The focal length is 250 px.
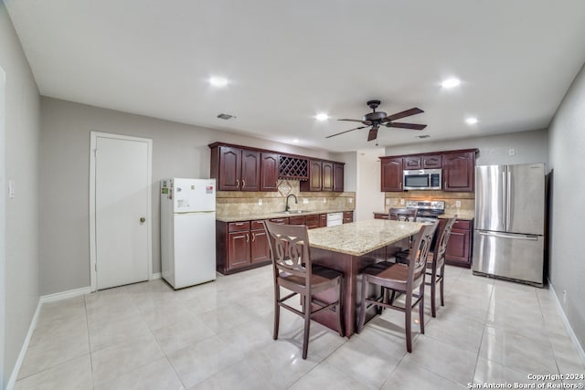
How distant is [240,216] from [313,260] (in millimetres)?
2228

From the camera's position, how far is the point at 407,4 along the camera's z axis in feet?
4.89

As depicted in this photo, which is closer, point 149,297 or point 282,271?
point 282,271

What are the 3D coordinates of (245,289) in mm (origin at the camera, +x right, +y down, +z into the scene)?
(-635, 1283, 3416)

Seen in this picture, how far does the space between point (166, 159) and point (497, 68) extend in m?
4.13

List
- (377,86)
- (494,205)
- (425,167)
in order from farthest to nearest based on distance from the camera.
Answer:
(425,167), (494,205), (377,86)

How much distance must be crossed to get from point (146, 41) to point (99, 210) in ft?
8.06

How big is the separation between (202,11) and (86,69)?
1.55 m

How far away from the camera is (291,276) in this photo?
2.24 m

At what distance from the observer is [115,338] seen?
229 centimetres

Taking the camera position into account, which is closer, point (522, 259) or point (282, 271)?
point (282, 271)

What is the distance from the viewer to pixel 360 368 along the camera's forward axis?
6.20 ft

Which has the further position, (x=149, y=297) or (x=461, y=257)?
(x=461, y=257)

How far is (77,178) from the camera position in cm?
318

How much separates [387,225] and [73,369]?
3.39 meters

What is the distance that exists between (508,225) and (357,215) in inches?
132

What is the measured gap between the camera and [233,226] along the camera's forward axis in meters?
3.99

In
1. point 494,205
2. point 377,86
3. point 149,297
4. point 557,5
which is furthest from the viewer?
point 494,205

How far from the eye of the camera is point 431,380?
5.80ft

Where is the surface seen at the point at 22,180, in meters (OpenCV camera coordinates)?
(-2.25, -0.12, 2.11)

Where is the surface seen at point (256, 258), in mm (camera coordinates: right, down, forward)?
(-615, 1090, 4312)

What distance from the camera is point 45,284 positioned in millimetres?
2992

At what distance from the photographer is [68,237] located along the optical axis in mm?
3137
